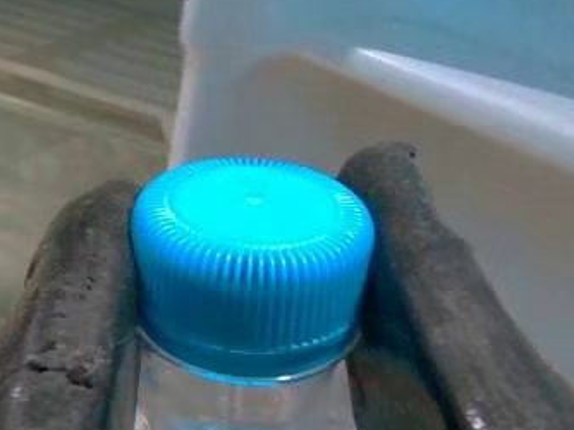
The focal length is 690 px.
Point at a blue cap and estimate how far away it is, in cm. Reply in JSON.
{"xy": [251, 246], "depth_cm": 7.3}
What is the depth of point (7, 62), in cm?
52.8
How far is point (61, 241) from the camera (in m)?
0.082
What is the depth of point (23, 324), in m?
0.067
